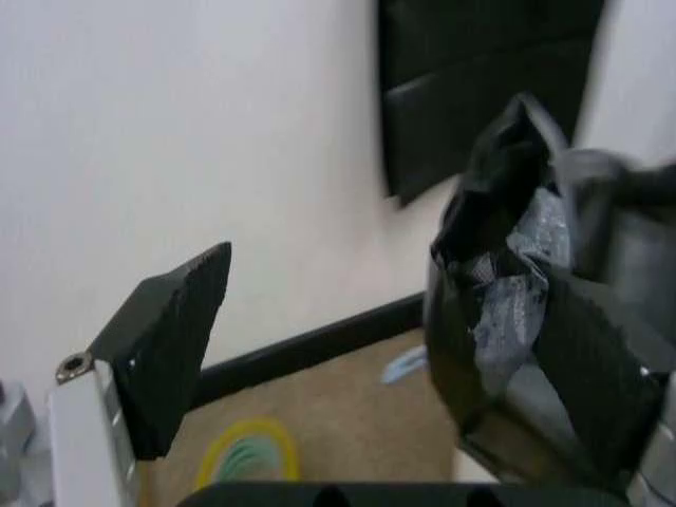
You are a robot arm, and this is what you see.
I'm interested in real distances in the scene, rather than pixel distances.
measured distance pixel [176, 393] to pixel [601, 90] ... 64.8 cm
pixel [120, 229] ↔ pixel [248, 327] distance ... 19.0 cm
shallower of pixel [248, 327] and pixel [120, 229] ... pixel [120, 229]
greater camera distance (pixel [258, 81], pixel [601, 90]) ... pixel [601, 90]
sensor-to-pixel [21, 337] distance ... 40.4 cm
viewer distance to pixel [167, 261] ... 42.2 cm
sensor-to-pixel [176, 393] distance ... 8.9 cm
